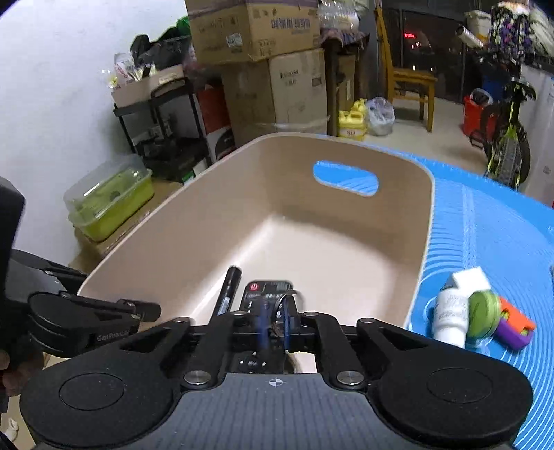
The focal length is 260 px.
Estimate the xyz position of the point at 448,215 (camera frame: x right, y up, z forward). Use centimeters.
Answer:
(26.1, 4.3, 32.5)

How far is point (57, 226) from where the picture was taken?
83.1 cm

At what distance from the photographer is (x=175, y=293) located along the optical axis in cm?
24.4

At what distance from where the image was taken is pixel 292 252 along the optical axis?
1.018ft

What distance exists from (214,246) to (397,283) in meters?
0.201

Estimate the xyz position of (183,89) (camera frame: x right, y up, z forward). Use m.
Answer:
(-0.339, 0.572, 0.788)

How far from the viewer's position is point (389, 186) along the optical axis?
0.252 metres

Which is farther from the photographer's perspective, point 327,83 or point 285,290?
point 327,83

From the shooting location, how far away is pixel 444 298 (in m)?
0.207

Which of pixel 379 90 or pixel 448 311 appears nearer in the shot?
pixel 448 311

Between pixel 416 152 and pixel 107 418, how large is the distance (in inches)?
66.57

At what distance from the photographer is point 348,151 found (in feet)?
0.854

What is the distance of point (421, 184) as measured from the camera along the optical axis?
0.697 feet

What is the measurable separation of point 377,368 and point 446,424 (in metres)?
0.032

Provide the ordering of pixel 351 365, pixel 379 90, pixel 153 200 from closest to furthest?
pixel 351 365 < pixel 153 200 < pixel 379 90

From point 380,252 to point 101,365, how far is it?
292mm

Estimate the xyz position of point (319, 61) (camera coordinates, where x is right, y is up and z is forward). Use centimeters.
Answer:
(18.4, 76.9, 88.0)

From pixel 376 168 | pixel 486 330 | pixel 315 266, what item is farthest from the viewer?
pixel 315 266

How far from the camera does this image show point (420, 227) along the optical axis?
7.61 inches

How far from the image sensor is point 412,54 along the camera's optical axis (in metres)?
1.955

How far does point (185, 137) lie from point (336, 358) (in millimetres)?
1147

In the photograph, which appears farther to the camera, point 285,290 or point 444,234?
point 444,234

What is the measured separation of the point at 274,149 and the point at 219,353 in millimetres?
267
